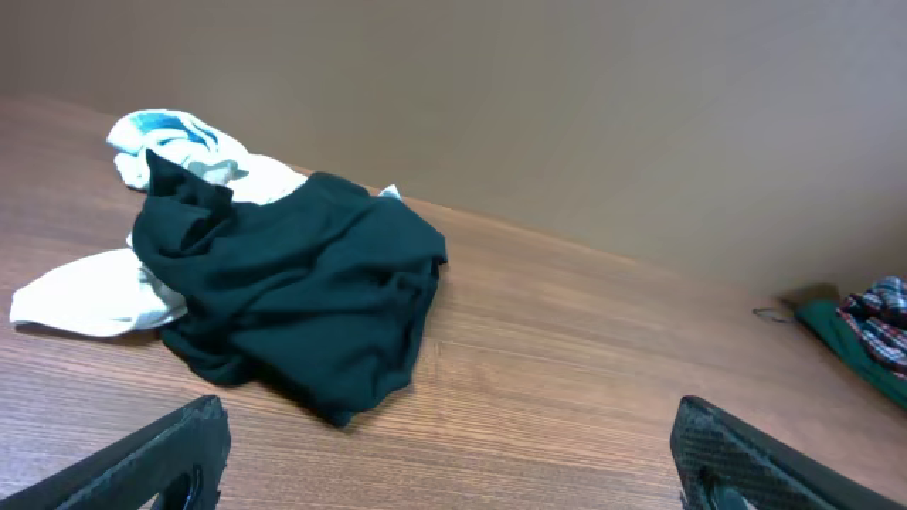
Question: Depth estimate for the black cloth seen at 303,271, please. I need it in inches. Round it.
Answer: The distance between the lens and the black cloth seen at 303,271 is 13 inches.

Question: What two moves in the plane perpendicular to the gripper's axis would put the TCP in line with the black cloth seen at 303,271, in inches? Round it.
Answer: The in-plane displacement from the gripper axis to the black cloth seen at 303,271 amounts to 4 inches left and 3 inches down.

